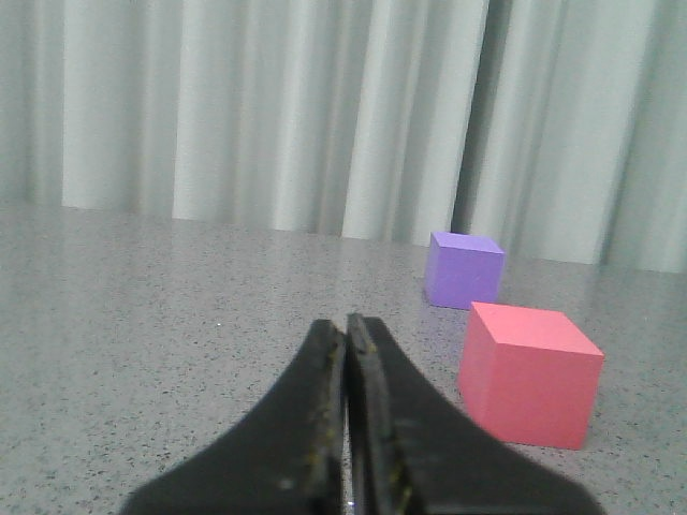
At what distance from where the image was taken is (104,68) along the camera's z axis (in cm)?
67.6

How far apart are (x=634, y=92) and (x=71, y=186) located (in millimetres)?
737

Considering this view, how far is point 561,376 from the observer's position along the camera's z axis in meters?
0.294

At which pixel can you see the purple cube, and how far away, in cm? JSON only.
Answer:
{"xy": [463, 270], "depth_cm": 49.3}

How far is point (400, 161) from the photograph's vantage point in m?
0.722

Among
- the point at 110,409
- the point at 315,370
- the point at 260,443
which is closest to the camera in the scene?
the point at 260,443

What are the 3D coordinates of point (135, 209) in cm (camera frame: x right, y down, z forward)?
(-29.3, -3.4, 74.3)

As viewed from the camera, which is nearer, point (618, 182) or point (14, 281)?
point (14, 281)

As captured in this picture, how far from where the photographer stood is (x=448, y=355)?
40.1 centimetres

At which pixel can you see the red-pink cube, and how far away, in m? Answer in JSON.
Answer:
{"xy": [528, 373], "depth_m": 0.295}

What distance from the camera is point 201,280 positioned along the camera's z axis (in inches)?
19.59

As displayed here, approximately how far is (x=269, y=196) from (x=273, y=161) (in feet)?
0.162

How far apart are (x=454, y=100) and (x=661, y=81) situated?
11.19 inches

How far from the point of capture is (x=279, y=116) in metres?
0.697

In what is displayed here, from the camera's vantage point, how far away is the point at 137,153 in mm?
727

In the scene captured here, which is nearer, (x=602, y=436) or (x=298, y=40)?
(x=602, y=436)

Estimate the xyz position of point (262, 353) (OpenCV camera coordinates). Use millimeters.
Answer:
(-58, 84, 371)

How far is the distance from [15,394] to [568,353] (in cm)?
30.7

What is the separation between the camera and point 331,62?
2.276ft
